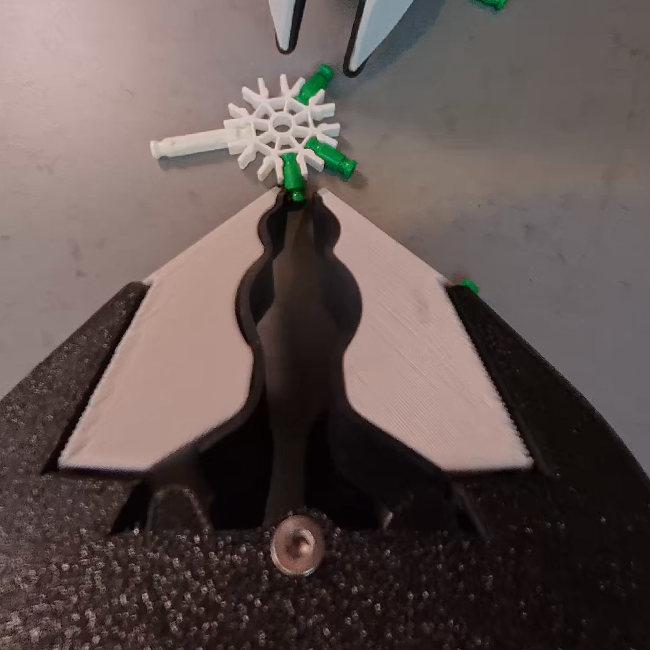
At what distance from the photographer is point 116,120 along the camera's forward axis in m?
0.149

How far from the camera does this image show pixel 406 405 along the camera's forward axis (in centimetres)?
7.6

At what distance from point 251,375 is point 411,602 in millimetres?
38

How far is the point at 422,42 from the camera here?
16.0cm

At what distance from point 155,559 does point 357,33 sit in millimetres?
142

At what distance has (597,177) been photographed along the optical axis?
15.8cm

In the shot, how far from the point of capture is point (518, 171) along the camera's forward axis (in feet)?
0.514

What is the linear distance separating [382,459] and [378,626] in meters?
0.024

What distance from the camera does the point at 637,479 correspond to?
6.9cm

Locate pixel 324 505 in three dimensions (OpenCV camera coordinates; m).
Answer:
(0.000, 0.048, 0.142)

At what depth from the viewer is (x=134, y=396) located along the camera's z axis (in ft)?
0.246

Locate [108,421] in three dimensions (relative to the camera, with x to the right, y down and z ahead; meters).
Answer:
(-0.032, 0.014, 0.072)

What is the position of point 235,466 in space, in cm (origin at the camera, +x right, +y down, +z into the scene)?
(-1.4, 2.1, 7.7)

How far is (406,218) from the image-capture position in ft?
0.500

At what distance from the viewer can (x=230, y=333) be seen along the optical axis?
0.282 ft
